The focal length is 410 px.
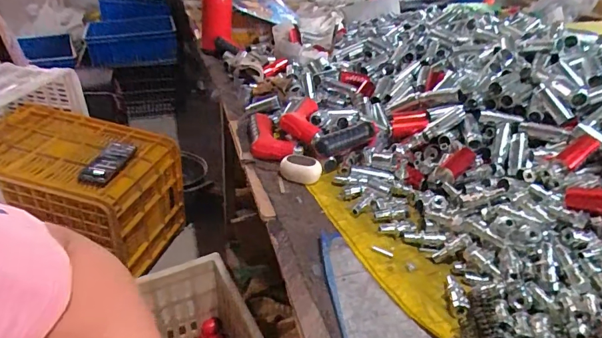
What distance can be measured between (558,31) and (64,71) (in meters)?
1.201

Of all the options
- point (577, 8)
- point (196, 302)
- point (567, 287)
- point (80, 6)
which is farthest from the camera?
point (80, 6)

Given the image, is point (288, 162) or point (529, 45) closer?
point (288, 162)

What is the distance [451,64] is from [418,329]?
58.5 cm

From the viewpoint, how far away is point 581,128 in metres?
0.578

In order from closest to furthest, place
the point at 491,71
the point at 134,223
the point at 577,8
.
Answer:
the point at 491,71
the point at 134,223
the point at 577,8

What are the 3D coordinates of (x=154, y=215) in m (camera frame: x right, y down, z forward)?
(-0.400, 0.127, 1.123)

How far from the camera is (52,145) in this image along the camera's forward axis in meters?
1.082

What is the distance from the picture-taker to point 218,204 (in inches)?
53.63

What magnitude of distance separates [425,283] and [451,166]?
197mm

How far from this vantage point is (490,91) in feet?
2.207

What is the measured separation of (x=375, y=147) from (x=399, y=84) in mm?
228

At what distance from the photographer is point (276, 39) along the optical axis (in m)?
0.986

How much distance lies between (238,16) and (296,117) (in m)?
0.525

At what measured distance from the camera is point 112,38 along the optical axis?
70.65 inches

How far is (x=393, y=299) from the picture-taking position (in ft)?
1.518

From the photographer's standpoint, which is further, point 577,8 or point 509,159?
point 577,8

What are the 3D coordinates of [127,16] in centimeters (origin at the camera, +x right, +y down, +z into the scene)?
(-85.1, -74.6, 201.1)

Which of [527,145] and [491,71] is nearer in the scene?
[527,145]

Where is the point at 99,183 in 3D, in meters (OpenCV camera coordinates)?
(-0.466, 0.035, 0.948)

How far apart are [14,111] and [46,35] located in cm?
112.2

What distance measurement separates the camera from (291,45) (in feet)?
3.110

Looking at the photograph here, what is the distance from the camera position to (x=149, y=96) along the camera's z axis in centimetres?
196.5
